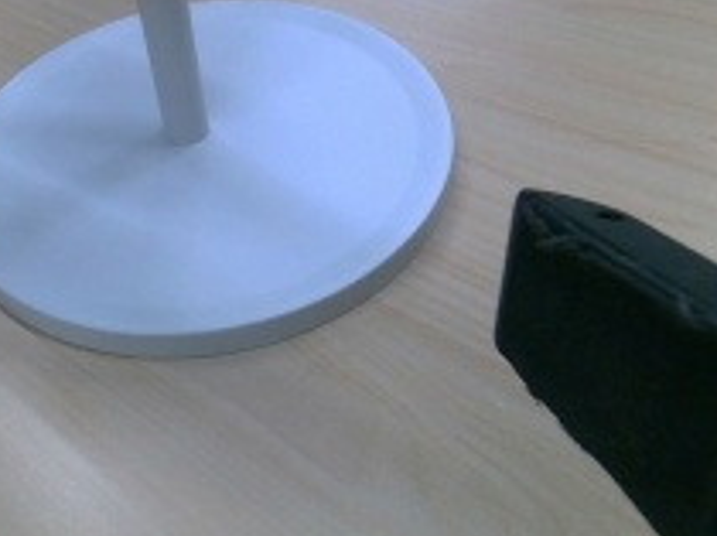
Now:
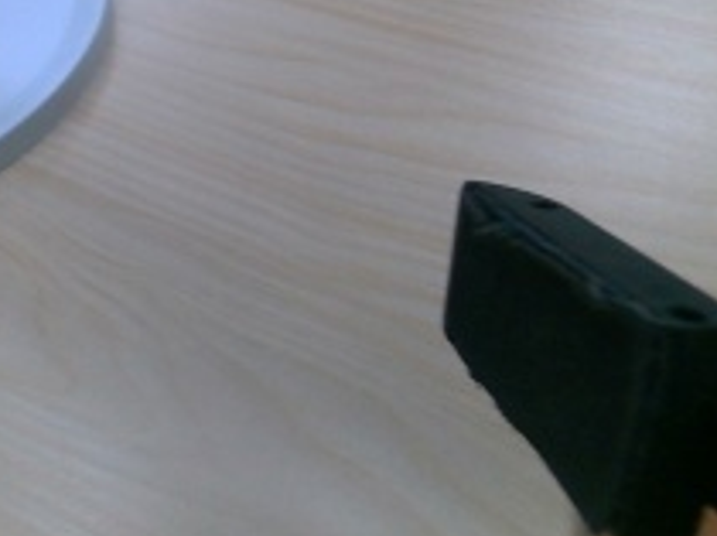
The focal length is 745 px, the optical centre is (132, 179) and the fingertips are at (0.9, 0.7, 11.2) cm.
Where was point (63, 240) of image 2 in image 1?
[431, 391]
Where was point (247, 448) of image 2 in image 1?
out of view
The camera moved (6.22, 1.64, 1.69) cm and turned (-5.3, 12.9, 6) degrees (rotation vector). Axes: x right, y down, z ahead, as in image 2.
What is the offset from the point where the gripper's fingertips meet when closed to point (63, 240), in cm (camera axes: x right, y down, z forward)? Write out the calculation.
In image 1: (431, 391)
Lens distortion: small
Without the rotation = (431, 391) rotated by (5.3, -12.9, -6) degrees = (261, 286)
Disparity in x = 261 - 63 = 198 px
Pixels from centre = 261 - 132 = 129 px
Depth = (focal length * move right - pixels from centre * move ahead) / disparity = (745 * 6.22 - 129 * 1.69) / 198 = (4633.9 - 218.01) / 198 = 4415.89 / 198 = 22.3 cm
Right of the camera = (x - centre x) * depth / focal length = (63 - 132) * 22.3 / 745 = -2.1 cm
Down from the camera = (y - centre y) * depth / focal length = (240 - 179) * 22.3 / 745 = 1.8 cm
Offset = (right, down, depth) - fingertips = (-2.1, 1.8, 22.3) - (0.9, 0.7, 11.2) = (-3.0, 1.1, 11.1) cm
Would closing now pinch that exact spot? no
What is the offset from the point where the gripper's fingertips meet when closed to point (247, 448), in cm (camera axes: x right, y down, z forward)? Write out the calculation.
In image 1: out of view, so can't triangulate
Depth ~ 17.4 cm
Right of the camera = (x - centre x) * depth / focal length = (247 - 132) * 17.4 / 745 = 2.7 cm
Down from the camera = (y - centre y) * depth / focal length = (448 - 179) * 17.4 / 745 = 6.3 cm
Offset = (right, down, depth) - fingertips = (2.7, 6.3, 17.4) - (0.9, 0.7, 11.2) = (1.8, 5.6, 6.2) cm
Would closing now pinch that exact spot? no
